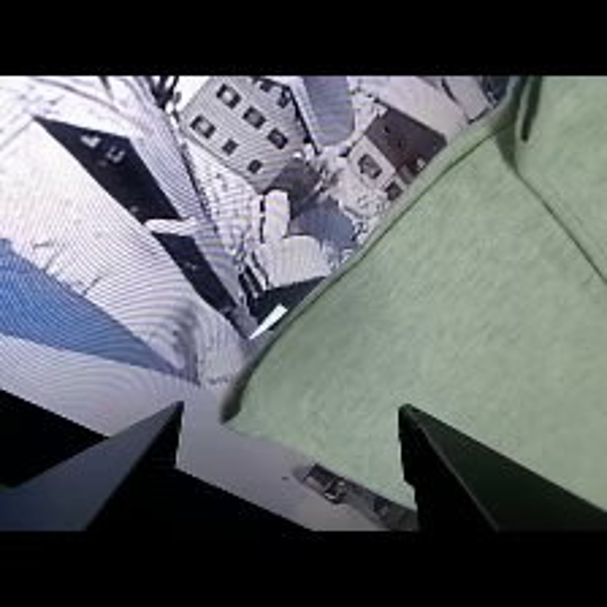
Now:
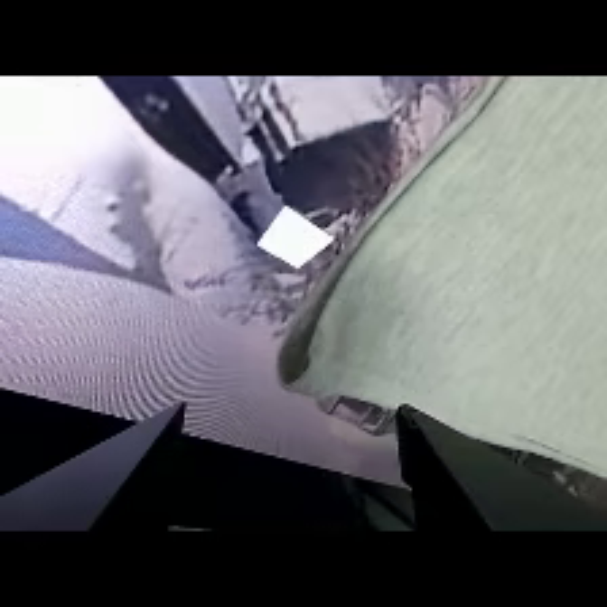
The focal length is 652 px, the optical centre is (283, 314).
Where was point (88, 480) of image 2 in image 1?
on the gripper
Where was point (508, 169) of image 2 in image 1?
[390, 292]
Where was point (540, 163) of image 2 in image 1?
[414, 290]
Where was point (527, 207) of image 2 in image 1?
[406, 319]
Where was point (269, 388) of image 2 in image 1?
[212, 431]
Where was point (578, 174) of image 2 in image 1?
[445, 300]
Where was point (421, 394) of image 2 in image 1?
[329, 451]
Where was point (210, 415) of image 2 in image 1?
hidden
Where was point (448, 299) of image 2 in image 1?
[348, 380]
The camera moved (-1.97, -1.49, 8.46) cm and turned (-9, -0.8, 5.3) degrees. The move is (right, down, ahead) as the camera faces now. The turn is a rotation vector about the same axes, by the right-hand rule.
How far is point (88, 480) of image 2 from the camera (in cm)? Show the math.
Match in image 1: it moves with the camera, so can't triangulate
Depth by eye ≈ 10.7 cm
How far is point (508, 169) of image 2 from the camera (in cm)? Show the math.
Match in image 1: (390, 292)
Lens distortion: small
Corrected for the turn = (390, 292) rotated by (9, 0.8, -5.3) degrees = (394, 177)
Parallax in x = 394 - 508 = -114 px
Pixels from centre = 394 - 283 = 111 px
Depth = (focal length · move right - pixels from centre · move ahead) / parallax = (652 · (-1.97) - 111 · 8.46) / (-114) = (-1284.44 - 939.06) / (-114) = -2223.5 / (-114) = 19.5 cm
